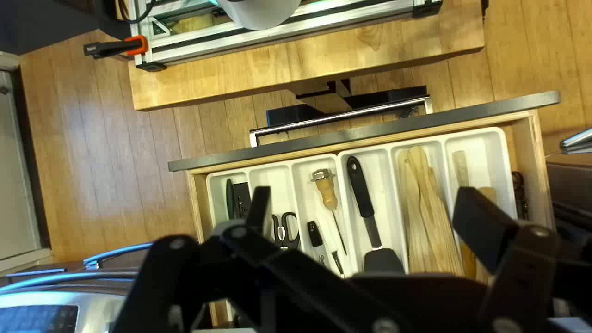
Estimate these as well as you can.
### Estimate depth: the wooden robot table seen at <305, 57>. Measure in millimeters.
556

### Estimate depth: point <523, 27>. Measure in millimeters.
1207

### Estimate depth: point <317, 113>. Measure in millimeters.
1350

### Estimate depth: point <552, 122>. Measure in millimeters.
1198

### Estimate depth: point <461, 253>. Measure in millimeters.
586

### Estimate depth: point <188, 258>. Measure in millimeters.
102

